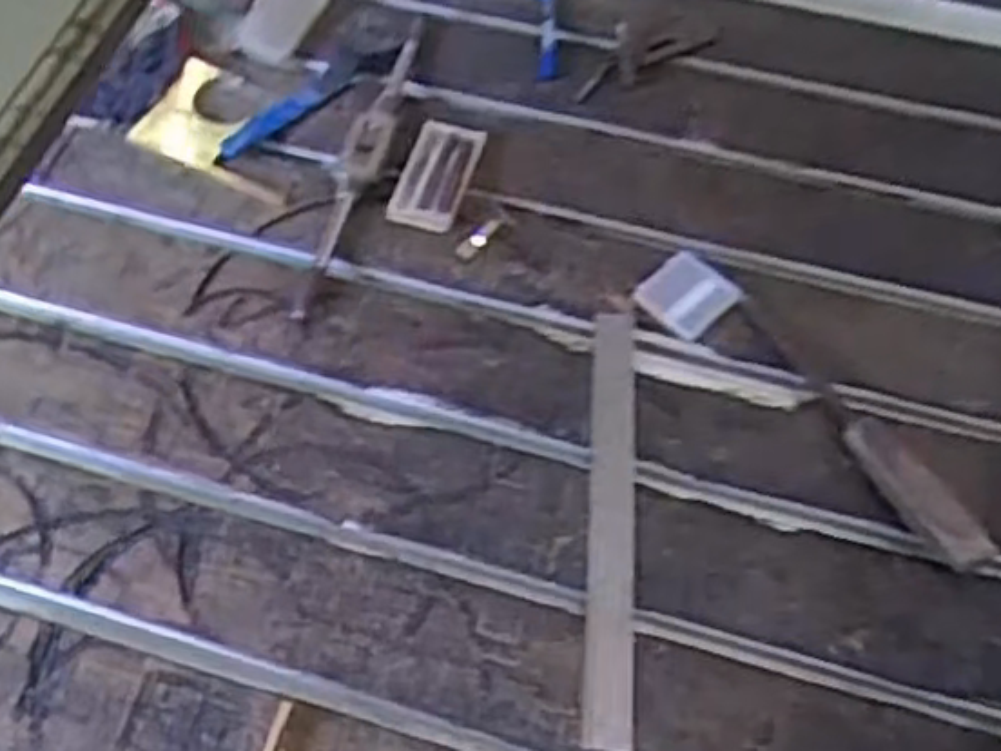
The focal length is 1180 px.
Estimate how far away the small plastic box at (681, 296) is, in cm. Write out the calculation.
Endpoints: (656, 322), (717, 270)
True size ~ 5.6 cm
Apparent size = sqrt((717 - 656)**2 + (322 - 270)**2) = 80 px
Distance = focal length * true size / apparent size = 1180 * 5.6 / 80 = 82.6 cm
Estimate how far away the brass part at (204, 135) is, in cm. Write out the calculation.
Endpoints: (127, 132), (283, 203)
True size ~ 13.2 cm
Apparent size = sqrt((283 - 127)**2 + (203 - 132)**2) = 171 px
Distance = focal length * true size / apparent size = 1180 * 13.2 / 171 = 91.1 cm
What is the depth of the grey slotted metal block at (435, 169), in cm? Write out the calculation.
Endpoints: (457, 125), (413, 227)
True size ~ 8.2 cm
Apparent size = sqrt((457 - 413)**2 + (227 - 125)**2) = 111 px
Distance = focal length * true size / apparent size = 1180 * 8.2 / 111 = 87.2 cm
